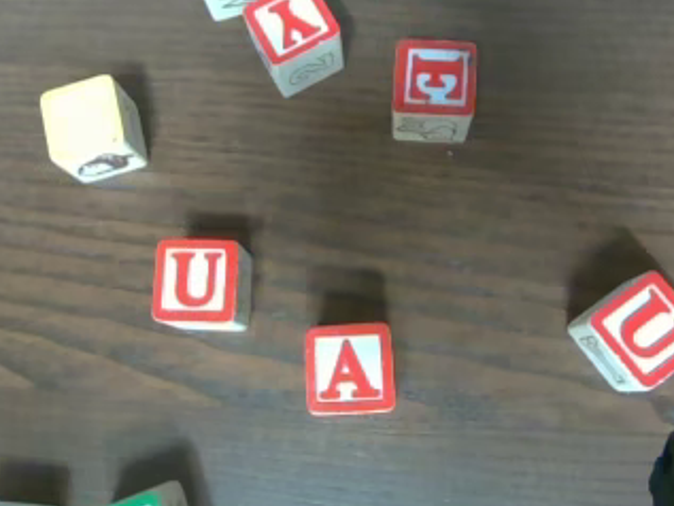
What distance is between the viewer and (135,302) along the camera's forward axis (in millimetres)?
281

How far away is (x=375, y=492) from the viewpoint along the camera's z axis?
0.26 metres

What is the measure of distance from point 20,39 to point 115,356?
0.508 feet

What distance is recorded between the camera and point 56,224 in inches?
11.40

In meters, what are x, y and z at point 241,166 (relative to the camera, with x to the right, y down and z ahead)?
(-0.041, -0.036, 0.289)

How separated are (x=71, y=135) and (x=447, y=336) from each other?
6.54 inches

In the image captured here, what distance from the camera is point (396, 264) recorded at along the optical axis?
0.28 m

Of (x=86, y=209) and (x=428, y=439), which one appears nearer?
(x=428, y=439)

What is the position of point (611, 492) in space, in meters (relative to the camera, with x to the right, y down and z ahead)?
(0.099, 0.086, 0.256)

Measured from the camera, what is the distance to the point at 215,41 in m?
0.30

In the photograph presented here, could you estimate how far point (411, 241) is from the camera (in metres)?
0.28

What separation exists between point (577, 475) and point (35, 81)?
0.914 feet

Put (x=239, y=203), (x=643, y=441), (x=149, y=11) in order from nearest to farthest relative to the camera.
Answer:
1. (x=643, y=441)
2. (x=239, y=203)
3. (x=149, y=11)

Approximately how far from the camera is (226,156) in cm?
29.1

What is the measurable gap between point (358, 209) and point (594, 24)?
0.419 feet

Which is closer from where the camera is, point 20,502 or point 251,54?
point 20,502

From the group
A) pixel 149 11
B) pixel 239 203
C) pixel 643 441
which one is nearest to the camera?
pixel 643 441

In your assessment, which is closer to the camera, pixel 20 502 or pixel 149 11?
pixel 20 502

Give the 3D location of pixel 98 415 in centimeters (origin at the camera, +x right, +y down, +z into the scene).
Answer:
(-9.5, 6.4, 27.2)

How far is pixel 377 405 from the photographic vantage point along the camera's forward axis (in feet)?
0.78

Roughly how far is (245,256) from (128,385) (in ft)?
0.24

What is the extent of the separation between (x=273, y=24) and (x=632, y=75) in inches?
5.87

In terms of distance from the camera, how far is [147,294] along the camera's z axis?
28.1 cm
